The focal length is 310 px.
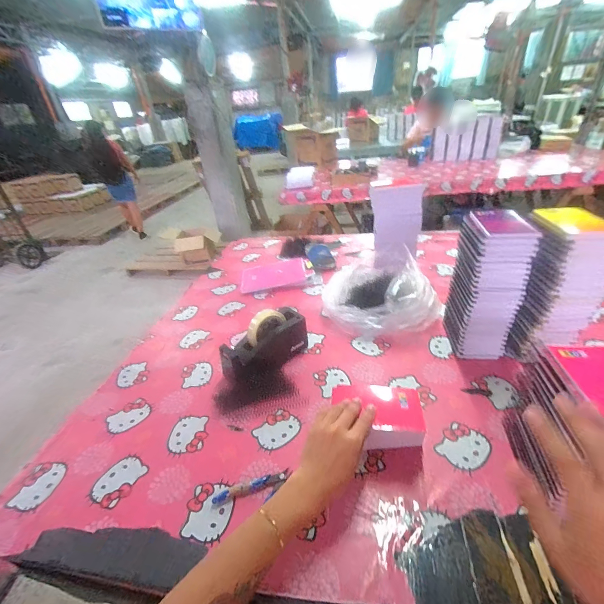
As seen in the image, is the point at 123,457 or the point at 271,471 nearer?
the point at 271,471

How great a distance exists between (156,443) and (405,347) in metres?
0.56

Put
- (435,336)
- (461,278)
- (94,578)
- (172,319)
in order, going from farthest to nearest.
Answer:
(172,319) → (435,336) → (461,278) → (94,578)

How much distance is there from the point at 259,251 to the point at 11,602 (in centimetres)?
163.4

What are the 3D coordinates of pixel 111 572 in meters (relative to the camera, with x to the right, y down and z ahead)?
(-0.265, 0.376, 0.426)

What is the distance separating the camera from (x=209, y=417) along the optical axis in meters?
0.61

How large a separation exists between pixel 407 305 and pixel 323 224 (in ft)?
7.42

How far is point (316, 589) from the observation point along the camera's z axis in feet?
1.24

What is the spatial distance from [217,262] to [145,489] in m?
0.90

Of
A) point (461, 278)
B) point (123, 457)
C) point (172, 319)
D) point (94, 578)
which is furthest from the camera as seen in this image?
point (172, 319)

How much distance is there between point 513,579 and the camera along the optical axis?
0.37 meters

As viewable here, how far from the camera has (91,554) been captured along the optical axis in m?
0.45

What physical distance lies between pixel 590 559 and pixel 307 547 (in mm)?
310

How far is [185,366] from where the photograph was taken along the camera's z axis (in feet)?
2.48

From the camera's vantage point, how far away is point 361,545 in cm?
41.4

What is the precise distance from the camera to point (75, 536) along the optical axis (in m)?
0.46

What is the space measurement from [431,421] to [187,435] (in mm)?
458

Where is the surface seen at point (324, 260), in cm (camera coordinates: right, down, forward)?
(8.5, -15.4, 113.2)

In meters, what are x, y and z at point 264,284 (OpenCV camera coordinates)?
(-0.127, -0.059, 1.039)

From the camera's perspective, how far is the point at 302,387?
655 mm

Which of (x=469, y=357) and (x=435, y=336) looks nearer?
(x=469, y=357)

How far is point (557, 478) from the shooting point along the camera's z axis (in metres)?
0.27
